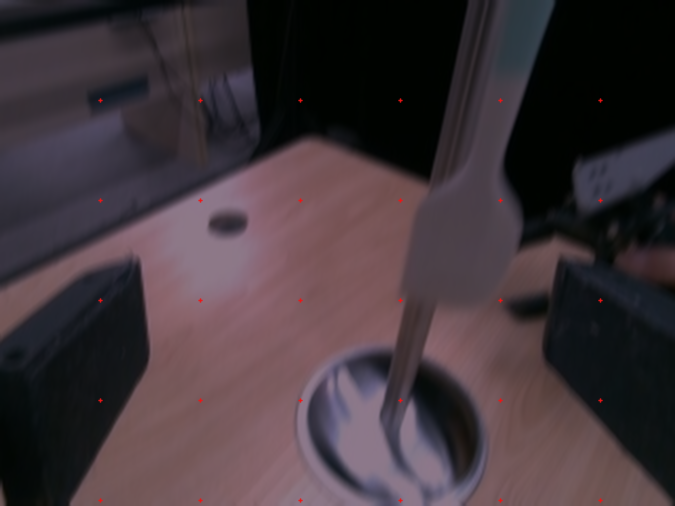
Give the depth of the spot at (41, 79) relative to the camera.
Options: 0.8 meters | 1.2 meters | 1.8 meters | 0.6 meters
1.2 meters
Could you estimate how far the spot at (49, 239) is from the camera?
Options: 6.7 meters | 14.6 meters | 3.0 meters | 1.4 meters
1.4 meters
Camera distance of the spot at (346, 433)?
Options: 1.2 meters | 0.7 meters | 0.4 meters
0.4 meters
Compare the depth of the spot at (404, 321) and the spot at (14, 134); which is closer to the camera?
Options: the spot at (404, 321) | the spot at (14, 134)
the spot at (404, 321)
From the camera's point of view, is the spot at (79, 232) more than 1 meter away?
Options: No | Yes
Yes
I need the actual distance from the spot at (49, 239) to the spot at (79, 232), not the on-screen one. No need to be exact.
0.1 meters
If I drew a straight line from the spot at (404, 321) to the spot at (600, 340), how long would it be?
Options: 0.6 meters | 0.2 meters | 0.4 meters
0.2 meters
